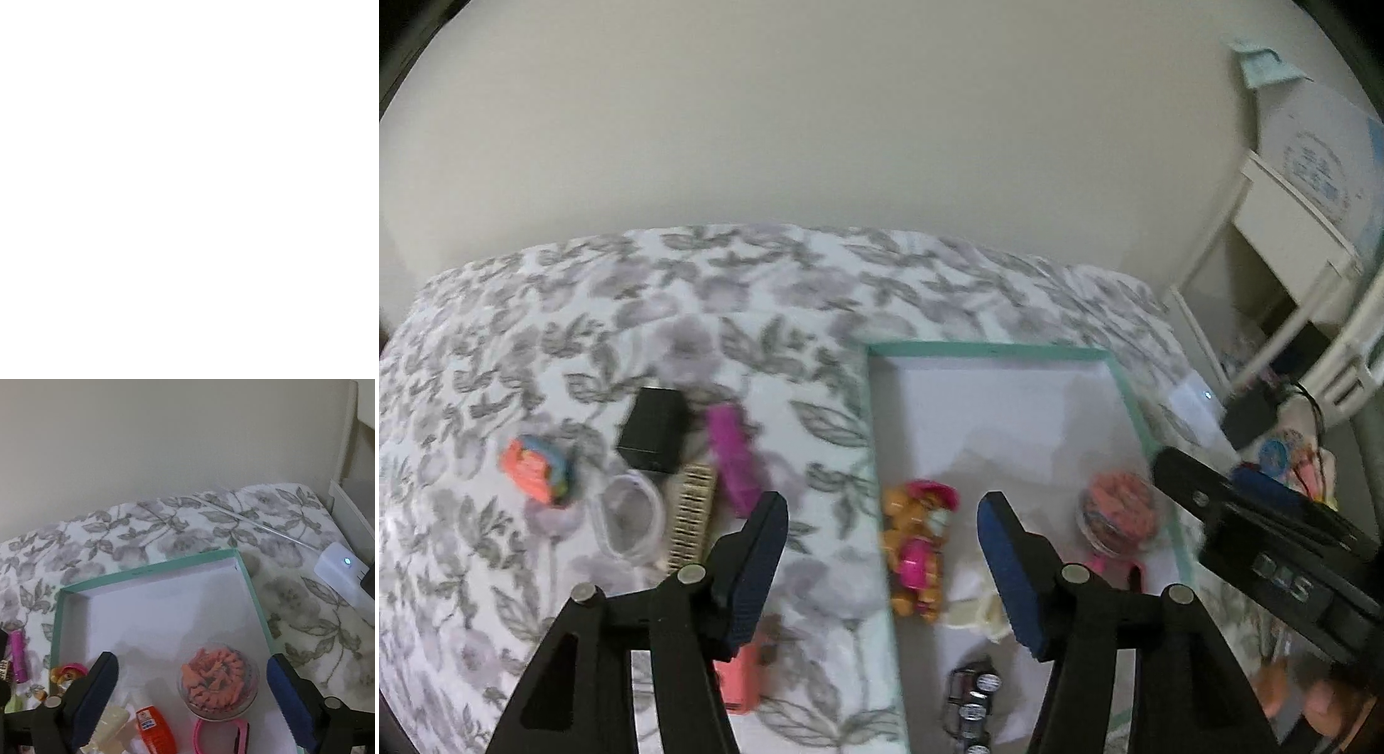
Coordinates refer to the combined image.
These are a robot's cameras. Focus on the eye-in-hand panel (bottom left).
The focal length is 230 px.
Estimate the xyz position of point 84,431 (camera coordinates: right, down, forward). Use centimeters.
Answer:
(-16.9, -22.8, 31.5)

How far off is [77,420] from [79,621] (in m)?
0.32

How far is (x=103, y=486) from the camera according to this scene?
39.0 cm

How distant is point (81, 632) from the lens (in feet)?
0.84

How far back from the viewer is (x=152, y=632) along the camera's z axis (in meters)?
0.24

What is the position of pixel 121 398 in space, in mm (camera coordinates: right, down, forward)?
(-101, -267, 285)

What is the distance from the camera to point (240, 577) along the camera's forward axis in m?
0.27

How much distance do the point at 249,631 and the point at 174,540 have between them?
16.7cm

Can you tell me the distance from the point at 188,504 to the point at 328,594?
258 mm

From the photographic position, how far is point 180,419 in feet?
1.06

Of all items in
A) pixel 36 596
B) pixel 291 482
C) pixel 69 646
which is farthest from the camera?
pixel 291 482

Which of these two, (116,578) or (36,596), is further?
(36,596)

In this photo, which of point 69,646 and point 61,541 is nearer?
point 69,646

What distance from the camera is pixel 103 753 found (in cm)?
15.2

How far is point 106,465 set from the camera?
1.194 feet

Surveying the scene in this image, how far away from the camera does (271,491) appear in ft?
1.27

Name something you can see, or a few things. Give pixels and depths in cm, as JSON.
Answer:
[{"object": "orange bottle", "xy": [156, 734], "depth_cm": 15.9}, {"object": "pink wristband", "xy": [222, 748], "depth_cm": 15.9}, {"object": "teal-rimmed tray", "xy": [150, 571], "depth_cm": 27.4}]

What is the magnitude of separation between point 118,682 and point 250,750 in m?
0.15
